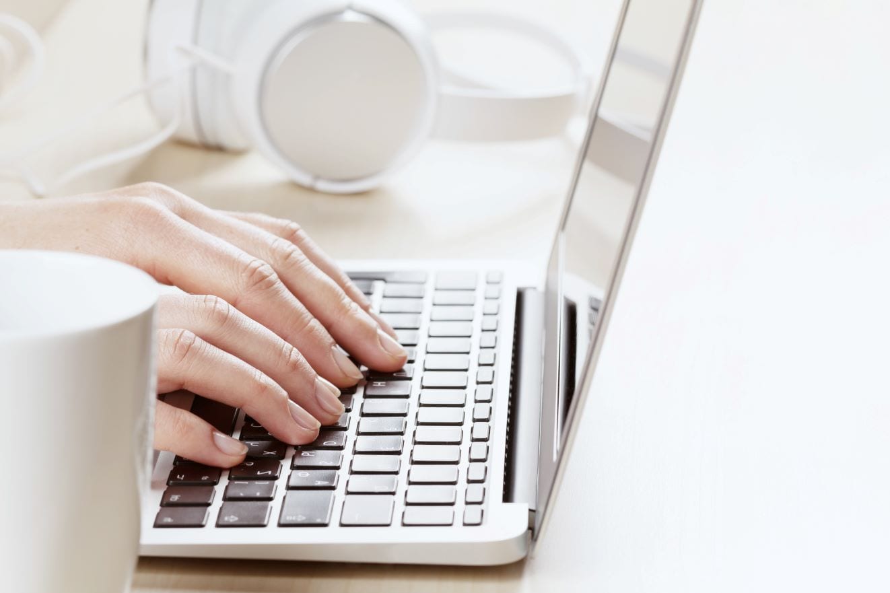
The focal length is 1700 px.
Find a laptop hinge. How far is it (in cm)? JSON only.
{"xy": [524, 405], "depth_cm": 65.2}
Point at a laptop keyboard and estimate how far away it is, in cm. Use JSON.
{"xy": [378, 429], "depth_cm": 62.3}
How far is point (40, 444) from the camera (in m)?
0.47
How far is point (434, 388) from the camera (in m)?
0.66
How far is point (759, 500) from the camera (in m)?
0.62
